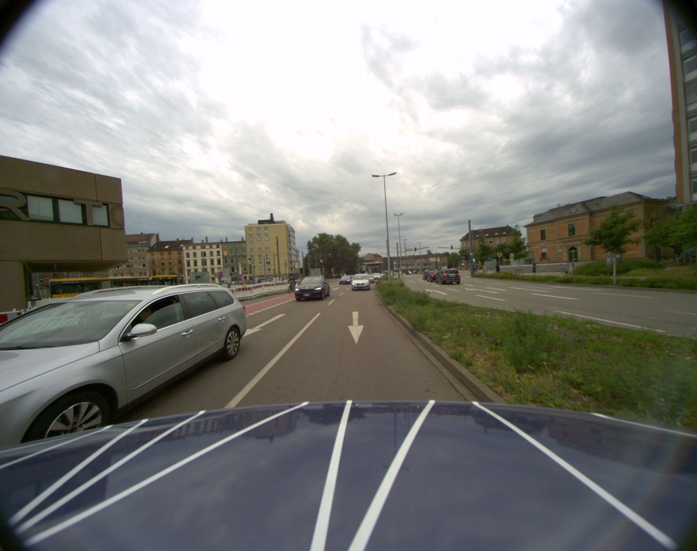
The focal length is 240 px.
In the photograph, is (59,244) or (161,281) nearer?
(59,244)

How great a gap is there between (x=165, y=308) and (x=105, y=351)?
3.39 ft

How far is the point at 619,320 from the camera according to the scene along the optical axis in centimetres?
740

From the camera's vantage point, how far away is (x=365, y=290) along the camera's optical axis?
82.7 ft

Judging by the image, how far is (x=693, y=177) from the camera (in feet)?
97.1

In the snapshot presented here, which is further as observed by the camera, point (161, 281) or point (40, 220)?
point (161, 281)

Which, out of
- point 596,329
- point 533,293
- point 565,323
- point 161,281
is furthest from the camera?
point 161,281

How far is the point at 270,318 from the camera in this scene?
10427 mm

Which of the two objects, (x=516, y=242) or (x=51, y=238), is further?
(x=516, y=242)

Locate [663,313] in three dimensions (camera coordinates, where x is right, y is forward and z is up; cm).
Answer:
(1047, 817, -116)

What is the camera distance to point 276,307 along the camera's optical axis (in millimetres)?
13941

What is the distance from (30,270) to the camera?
44.6 feet

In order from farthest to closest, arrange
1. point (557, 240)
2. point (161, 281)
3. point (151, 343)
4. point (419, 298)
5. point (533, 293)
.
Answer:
point (557, 240)
point (161, 281)
point (533, 293)
point (419, 298)
point (151, 343)

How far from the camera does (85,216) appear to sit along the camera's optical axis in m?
12.8

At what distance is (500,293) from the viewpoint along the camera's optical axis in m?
16.5

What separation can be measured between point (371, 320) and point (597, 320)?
23.1 ft

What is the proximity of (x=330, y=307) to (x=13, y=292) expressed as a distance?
14.2 metres

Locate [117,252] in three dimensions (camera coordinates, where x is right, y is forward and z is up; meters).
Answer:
(-12.89, 13.58, 1.43)

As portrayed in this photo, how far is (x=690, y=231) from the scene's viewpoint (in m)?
18.7

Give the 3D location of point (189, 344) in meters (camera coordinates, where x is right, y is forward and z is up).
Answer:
(-2.33, 3.57, -0.97)

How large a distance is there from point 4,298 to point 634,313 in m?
25.0

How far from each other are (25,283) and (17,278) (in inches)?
14.3

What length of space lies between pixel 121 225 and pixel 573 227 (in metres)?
70.8
